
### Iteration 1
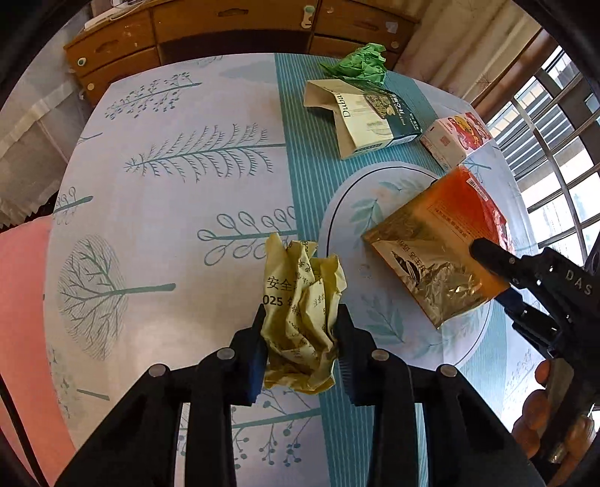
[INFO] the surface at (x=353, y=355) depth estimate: 7.9 cm

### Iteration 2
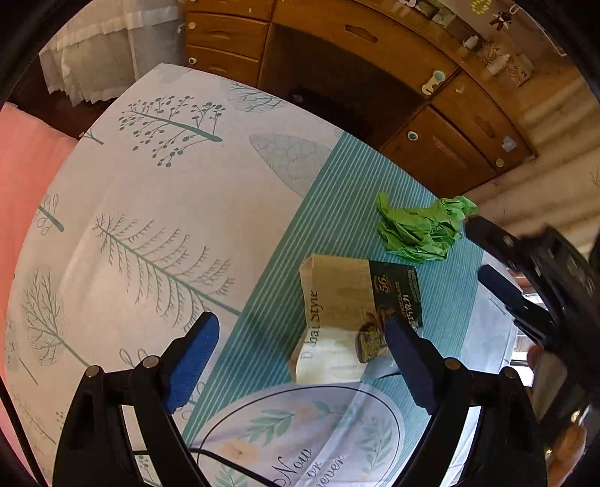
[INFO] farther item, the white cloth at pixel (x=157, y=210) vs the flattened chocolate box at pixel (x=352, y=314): The white cloth
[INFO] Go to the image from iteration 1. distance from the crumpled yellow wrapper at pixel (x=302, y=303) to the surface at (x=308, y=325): 0.9 cm
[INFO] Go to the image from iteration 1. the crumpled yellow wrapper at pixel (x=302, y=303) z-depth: 9.0 cm
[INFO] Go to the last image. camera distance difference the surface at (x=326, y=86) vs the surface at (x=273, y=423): 42.2 cm
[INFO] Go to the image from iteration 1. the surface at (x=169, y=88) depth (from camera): 18.5 cm
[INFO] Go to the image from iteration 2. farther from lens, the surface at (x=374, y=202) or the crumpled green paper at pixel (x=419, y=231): The surface at (x=374, y=202)
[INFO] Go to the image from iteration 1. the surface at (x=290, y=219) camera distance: 16.4 cm
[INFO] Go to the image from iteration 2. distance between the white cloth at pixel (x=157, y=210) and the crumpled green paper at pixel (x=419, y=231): 20.1 cm
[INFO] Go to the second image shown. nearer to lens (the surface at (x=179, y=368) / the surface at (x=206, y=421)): The surface at (x=179, y=368)
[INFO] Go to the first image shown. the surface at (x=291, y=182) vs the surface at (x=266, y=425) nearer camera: The surface at (x=266, y=425)
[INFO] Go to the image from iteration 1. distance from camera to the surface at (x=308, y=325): 8.8 cm
